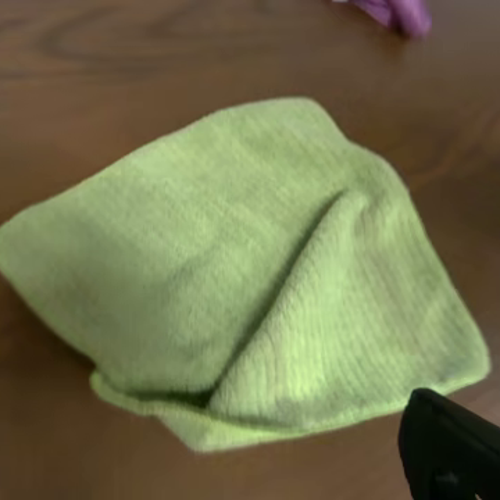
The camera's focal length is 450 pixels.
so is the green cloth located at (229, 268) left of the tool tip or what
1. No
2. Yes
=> 1
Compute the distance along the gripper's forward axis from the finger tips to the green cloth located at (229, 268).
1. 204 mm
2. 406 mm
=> 1
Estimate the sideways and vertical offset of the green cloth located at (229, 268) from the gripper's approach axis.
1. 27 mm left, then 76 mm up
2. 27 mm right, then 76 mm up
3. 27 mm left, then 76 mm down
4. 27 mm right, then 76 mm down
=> 4
